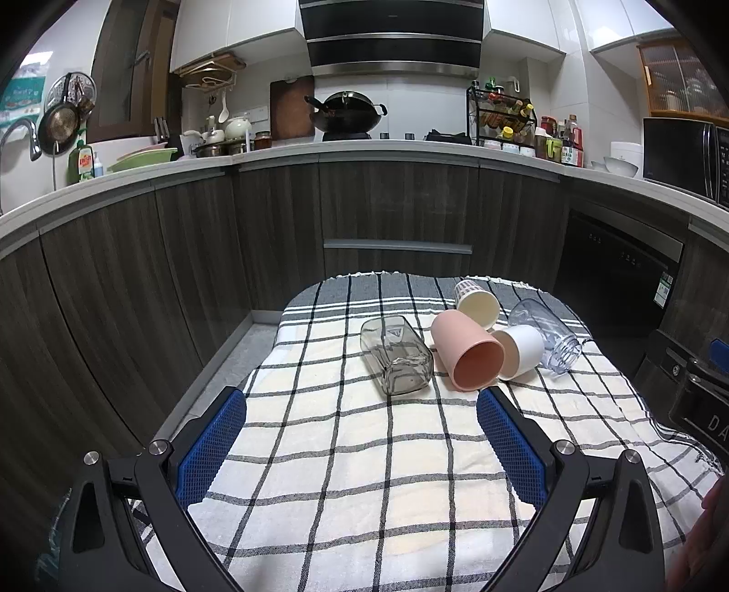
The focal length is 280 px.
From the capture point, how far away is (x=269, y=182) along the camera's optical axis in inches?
38.67

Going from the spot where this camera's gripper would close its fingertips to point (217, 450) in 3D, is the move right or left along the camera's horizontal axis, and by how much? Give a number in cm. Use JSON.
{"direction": "left", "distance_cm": 4.9}

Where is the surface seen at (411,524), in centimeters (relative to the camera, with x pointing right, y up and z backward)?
(4.2, -18.0, -17.9)

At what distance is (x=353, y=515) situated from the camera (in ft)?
0.620

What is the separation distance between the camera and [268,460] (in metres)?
0.236

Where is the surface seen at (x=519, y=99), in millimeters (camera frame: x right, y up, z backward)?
(777, 1025, -910)

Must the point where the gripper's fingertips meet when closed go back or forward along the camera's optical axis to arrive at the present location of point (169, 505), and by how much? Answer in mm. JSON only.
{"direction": "back", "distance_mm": 89}

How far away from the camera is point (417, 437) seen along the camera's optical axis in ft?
0.867

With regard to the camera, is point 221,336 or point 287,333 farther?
point 221,336

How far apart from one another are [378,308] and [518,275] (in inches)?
32.75

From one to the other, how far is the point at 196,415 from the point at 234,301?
0.516 metres

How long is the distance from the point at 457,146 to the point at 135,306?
1128mm

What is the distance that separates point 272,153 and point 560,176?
1.130 meters

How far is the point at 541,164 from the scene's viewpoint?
2.561 feet

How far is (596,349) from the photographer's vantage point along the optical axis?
1.193 feet

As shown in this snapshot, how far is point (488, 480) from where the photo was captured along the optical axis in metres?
0.208

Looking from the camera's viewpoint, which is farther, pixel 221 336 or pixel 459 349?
pixel 221 336

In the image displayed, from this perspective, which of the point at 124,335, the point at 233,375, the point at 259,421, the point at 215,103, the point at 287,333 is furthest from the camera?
the point at 215,103

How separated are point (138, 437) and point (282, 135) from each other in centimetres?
158.6

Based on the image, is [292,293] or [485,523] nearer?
[485,523]

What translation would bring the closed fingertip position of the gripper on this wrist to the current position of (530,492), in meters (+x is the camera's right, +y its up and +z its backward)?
(0.050, -0.019, 0.073)

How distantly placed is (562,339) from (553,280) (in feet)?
2.970

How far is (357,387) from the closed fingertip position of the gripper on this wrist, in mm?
213

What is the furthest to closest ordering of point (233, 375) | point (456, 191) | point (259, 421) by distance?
point (233, 375) > point (456, 191) > point (259, 421)

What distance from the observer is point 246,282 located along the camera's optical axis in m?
1.223

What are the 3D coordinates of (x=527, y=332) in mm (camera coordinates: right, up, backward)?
(219, -30, -319)

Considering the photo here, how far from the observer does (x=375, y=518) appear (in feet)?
0.612
